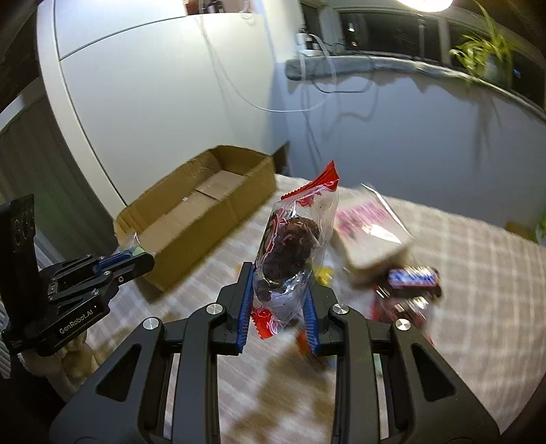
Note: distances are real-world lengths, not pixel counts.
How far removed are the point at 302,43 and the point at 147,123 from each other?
68.8 cm

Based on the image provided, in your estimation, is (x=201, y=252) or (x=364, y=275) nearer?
(x=364, y=275)

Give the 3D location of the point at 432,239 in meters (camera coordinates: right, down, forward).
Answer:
(0.211, 0.032, 0.221)

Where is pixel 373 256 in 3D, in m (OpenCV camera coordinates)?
(0.099, 0.041, 0.192)

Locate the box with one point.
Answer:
(201, 211)

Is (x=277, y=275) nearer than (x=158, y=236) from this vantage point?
Yes

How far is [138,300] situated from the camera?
238 mm

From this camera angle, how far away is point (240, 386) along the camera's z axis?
0.148 m

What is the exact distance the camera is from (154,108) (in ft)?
1.122

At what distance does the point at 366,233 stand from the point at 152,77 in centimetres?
47.3

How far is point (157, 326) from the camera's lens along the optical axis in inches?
2.38

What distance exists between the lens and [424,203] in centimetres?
62.3

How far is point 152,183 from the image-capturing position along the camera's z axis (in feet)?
1.295

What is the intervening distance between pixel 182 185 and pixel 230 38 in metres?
0.437

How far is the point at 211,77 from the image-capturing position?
0.429 m

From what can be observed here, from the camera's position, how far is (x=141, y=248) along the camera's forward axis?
0.167 metres

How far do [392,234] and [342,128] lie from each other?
560 millimetres

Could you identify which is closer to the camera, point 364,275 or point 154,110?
point 364,275
